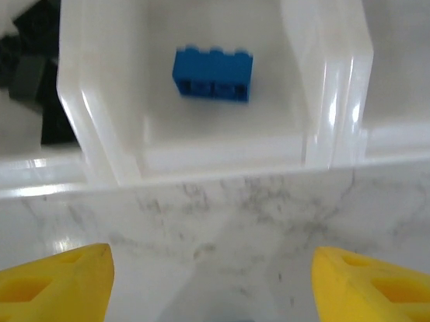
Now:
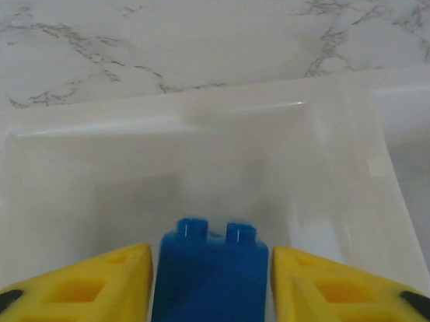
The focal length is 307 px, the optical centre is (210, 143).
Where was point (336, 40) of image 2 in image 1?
out of view
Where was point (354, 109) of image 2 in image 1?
out of view
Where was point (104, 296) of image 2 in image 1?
on the gripper
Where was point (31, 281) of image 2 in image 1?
on the gripper
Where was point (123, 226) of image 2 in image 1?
[165, 3]
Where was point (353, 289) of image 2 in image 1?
on the gripper
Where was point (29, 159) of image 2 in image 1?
out of view
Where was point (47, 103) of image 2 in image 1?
out of view
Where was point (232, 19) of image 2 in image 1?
out of view
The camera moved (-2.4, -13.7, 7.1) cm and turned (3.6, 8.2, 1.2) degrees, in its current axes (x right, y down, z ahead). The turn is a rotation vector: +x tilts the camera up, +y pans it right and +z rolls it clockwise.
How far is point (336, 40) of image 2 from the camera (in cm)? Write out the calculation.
Match in image 1: out of view, so can't triangulate
Depth by eye: about 20.8 cm
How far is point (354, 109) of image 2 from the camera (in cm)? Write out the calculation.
Match in image 1: out of view, so can't triangulate
Depth by eye: about 10.5 cm
